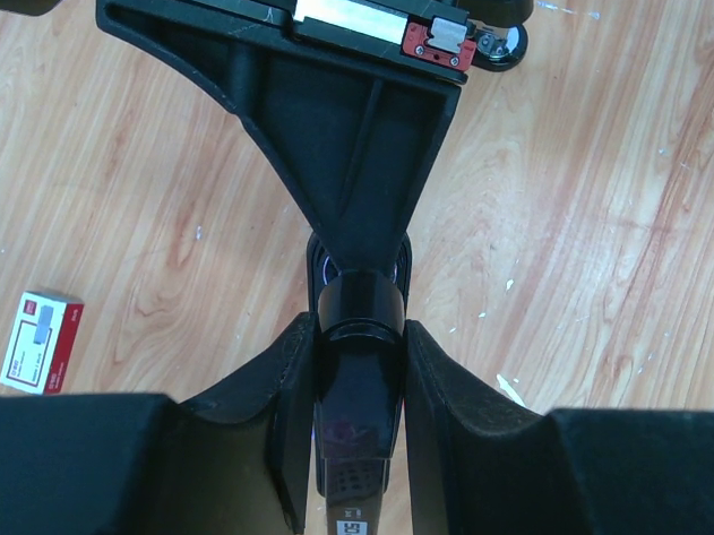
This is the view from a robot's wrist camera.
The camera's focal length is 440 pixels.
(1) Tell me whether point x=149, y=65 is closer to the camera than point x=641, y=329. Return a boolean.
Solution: false
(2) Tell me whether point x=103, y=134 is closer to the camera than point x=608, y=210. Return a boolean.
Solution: false
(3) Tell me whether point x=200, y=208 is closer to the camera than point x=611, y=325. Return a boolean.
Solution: false
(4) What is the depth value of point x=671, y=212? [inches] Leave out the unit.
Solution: 10.7
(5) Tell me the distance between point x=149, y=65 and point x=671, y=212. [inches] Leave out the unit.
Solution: 15.1
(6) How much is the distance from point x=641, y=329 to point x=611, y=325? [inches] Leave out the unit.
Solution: 0.7
